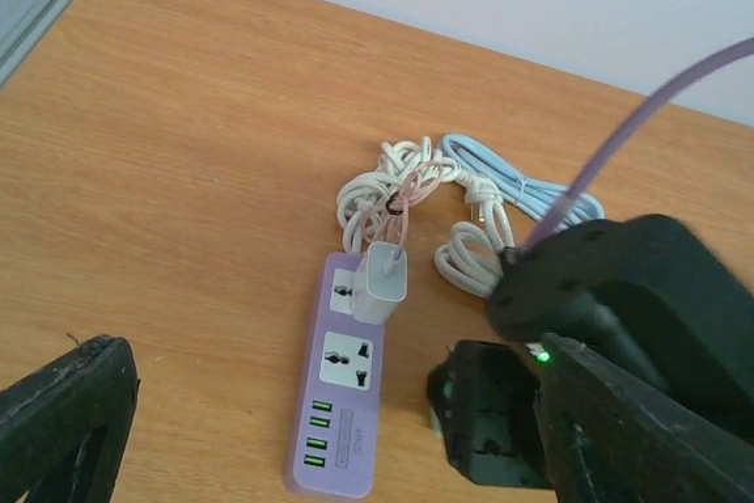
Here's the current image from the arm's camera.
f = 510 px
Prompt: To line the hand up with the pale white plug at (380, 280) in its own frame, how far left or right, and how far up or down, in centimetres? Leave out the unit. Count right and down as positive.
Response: (2.8, 12.9)

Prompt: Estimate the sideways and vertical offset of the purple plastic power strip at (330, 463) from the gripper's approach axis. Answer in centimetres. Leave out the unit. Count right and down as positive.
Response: (-0.3, 20.6)

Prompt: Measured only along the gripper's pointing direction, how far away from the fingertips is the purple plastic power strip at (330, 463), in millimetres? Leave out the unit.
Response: 127

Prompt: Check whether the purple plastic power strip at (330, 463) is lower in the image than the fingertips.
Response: yes

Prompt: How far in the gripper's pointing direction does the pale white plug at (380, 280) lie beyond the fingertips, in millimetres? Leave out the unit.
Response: 202

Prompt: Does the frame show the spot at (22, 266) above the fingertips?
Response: yes

